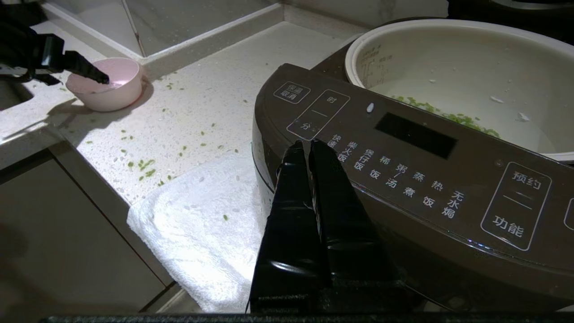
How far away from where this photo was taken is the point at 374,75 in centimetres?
34.7

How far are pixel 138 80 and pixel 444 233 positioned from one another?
544 mm

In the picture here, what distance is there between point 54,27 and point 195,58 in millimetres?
433

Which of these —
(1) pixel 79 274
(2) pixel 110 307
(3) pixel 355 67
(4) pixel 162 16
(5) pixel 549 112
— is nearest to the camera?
(3) pixel 355 67

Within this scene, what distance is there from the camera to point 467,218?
13.1 centimetres

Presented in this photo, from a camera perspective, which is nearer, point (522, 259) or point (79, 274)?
point (522, 259)

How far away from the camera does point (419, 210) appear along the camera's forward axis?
136mm

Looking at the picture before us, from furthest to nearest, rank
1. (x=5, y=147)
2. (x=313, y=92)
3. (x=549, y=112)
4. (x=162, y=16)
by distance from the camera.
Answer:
(x=162, y=16) > (x=5, y=147) > (x=549, y=112) > (x=313, y=92)

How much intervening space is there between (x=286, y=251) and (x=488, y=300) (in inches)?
4.22

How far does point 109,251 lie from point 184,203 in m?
0.548

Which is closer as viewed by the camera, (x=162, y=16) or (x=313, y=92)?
(x=313, y=92)

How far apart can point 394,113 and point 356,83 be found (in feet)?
0.277

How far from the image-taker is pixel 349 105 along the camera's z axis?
18.3 cm

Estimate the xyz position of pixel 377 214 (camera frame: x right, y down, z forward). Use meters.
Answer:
(0.043, 0.025, 0.141)

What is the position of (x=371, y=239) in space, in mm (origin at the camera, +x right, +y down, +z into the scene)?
(23, 21, 81)

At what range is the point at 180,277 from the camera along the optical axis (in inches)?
12.31

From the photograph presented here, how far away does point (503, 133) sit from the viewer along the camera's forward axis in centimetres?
34.6

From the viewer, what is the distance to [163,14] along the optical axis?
54.4 cm

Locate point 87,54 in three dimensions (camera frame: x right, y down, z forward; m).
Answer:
(-0.456, -0.247, 0.646)

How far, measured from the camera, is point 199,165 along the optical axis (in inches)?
16.31

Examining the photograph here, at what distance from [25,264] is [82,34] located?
0.521 meters

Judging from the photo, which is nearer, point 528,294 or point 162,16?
point 528,294

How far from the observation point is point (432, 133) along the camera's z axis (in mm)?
164
